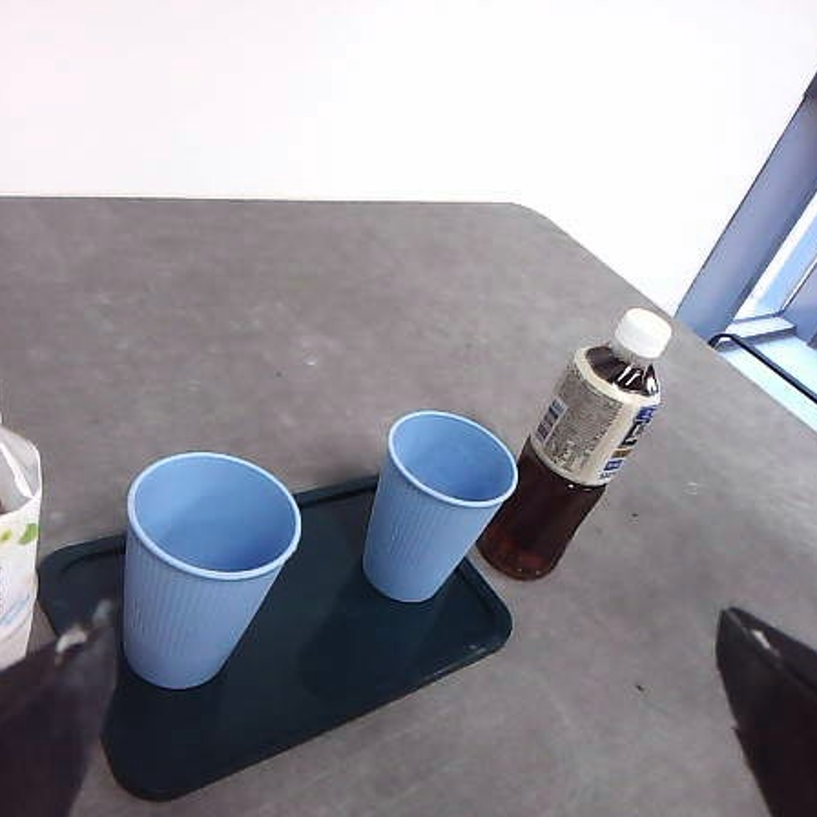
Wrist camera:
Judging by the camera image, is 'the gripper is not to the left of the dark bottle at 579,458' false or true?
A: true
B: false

B

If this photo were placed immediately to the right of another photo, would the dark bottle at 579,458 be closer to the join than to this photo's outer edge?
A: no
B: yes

A

